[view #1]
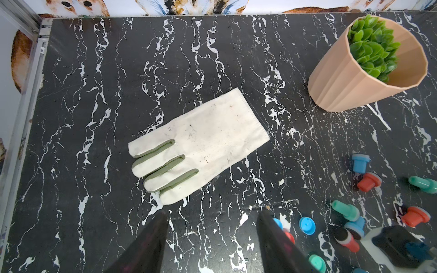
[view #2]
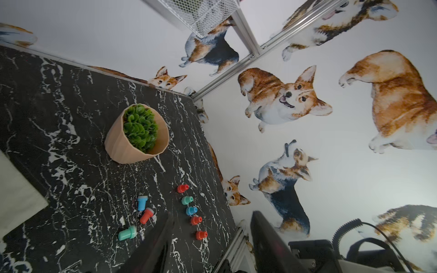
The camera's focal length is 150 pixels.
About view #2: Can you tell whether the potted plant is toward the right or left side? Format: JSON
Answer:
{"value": "left"}
